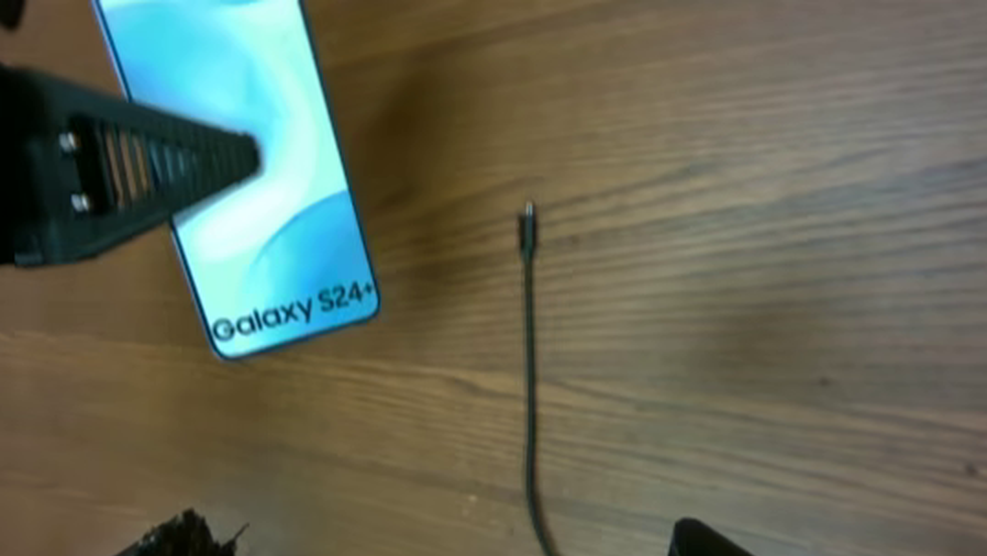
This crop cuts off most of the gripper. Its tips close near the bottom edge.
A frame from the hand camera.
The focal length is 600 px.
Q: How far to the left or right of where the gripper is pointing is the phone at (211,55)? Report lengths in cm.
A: 9.6 cm left or so.
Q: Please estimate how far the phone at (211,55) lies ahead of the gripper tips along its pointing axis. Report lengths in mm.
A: 185 mm more.
